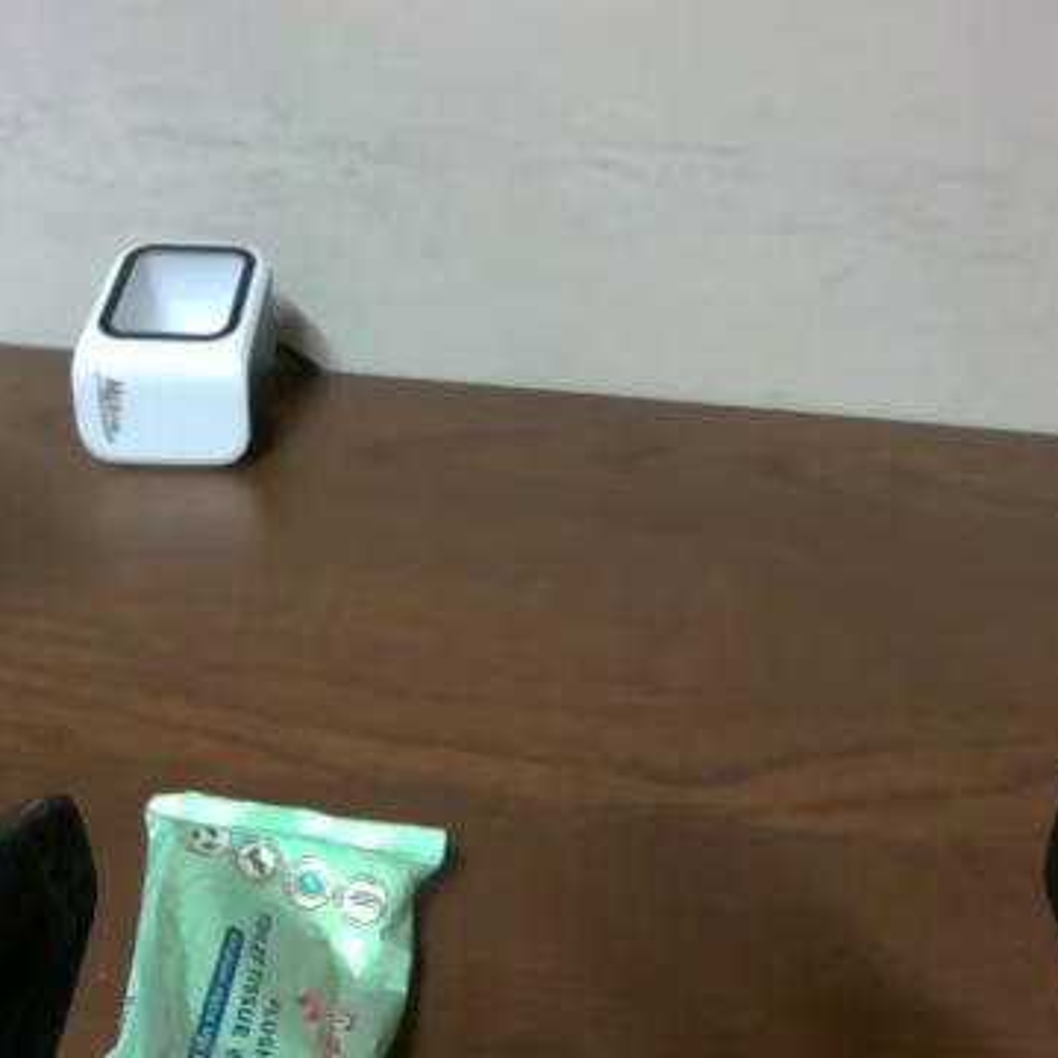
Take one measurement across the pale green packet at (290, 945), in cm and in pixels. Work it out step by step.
True span ≈ 6.9 cm
Edges: (139, 922), (409, 963)
Apparent span = sqrt((409 - 139)^2 + (963 - 922)^2) = 273 px
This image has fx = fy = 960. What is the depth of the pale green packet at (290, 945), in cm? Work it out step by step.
Distance from the camera = focal length * true span / apparent span = 960 * 6.9 / 273 = 24.3 cm
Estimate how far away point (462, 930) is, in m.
0.271
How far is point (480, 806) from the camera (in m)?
0.311
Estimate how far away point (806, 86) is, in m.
0.494
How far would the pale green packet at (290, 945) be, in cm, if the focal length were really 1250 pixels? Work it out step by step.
Distance from the camera = focal length * true span / apparent span = 1250 * 6.9 / 273 = 31.6 cm
